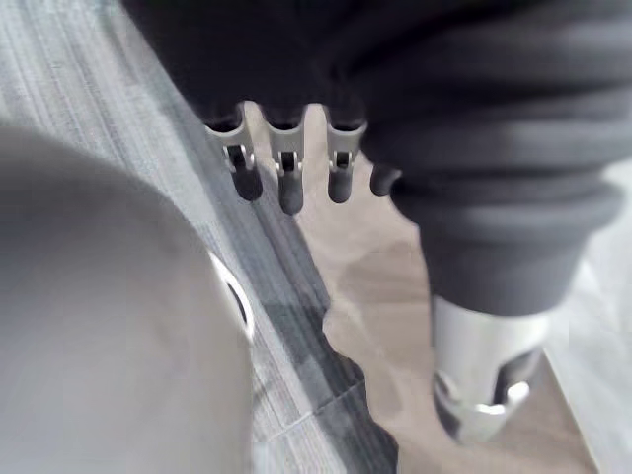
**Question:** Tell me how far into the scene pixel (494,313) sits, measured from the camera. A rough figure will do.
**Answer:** 68 millimeters

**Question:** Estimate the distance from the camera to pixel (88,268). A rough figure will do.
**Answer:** 160 millimeters

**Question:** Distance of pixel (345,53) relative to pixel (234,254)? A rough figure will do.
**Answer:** 564 millimeters

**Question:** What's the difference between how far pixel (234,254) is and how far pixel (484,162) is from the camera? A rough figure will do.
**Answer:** 535 millimeters

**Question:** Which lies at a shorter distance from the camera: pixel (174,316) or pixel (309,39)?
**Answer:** pixel (309,39)

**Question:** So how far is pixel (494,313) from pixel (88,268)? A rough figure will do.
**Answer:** 189 millimeters

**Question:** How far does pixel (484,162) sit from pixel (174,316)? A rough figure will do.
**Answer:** 200 millimeters

